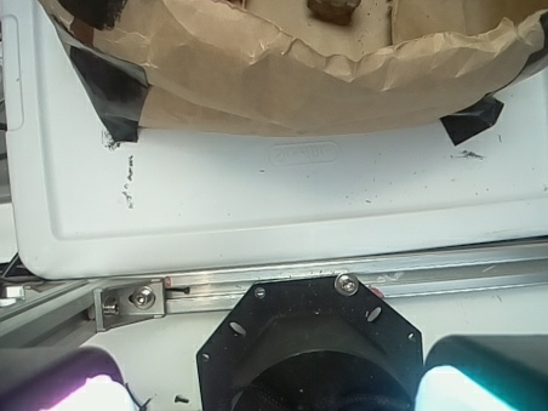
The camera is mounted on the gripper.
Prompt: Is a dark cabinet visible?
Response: No.

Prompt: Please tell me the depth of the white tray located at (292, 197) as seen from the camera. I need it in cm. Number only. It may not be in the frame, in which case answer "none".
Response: 28.9

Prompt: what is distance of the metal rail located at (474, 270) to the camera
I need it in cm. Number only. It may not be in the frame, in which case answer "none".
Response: 28.3

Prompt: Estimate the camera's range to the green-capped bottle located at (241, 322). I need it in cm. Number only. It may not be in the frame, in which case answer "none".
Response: none

